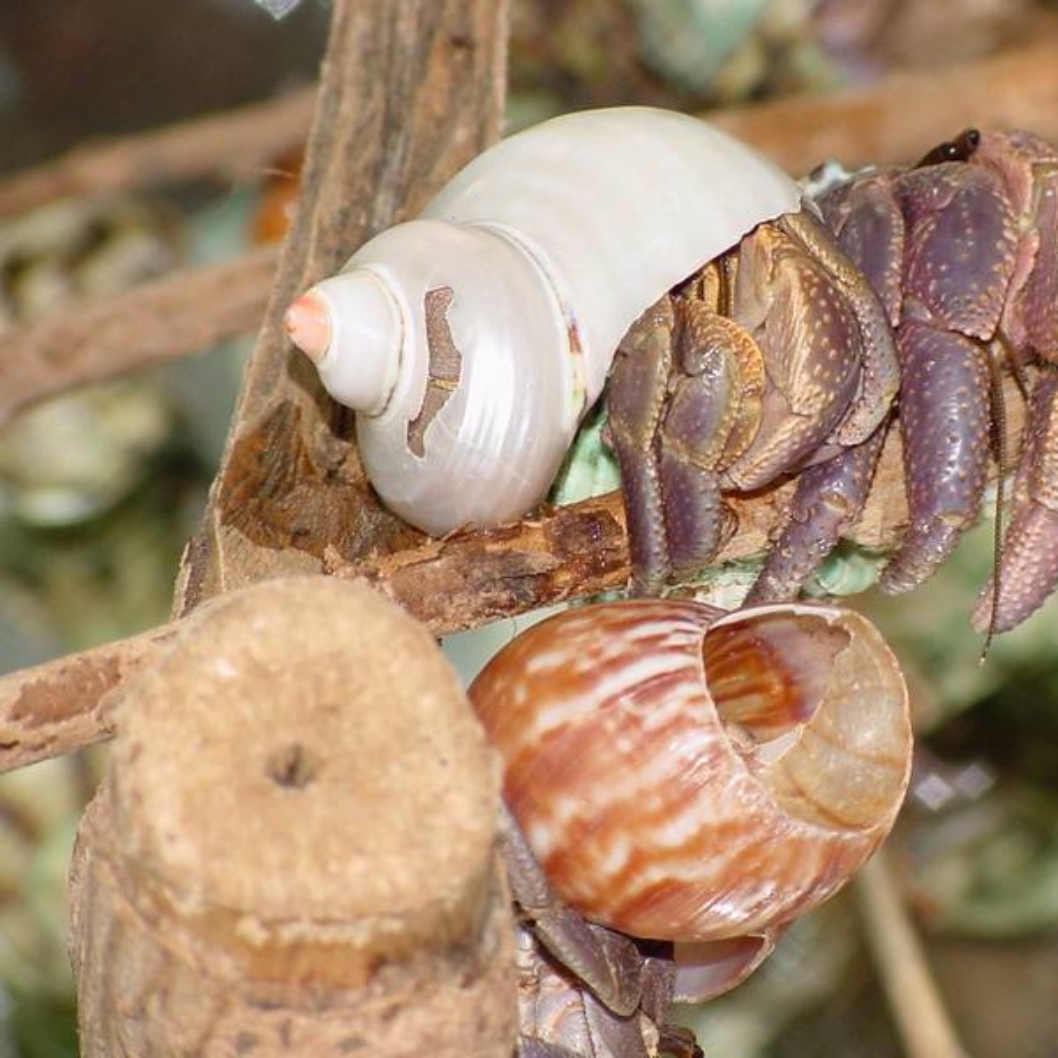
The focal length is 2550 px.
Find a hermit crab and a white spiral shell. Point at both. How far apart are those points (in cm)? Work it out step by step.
Hermit crab: pixel (787, 348), depth ≈ 22.0 cm
White spiral shell: pixel (522, 302), depth ≈ 21.5 cm
Difference across the image ≈ 2.3 cm
Depth difference = 22.0 − 21.5 = 0.5 cm
Distance = √(difference across the image² + depth difference²) = √(2.3² + 0.5²) = 2.4 cm
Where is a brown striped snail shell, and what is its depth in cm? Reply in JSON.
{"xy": [699, 766], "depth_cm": 19.8}
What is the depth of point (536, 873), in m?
0.20
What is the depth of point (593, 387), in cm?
22.2
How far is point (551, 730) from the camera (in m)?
0.20
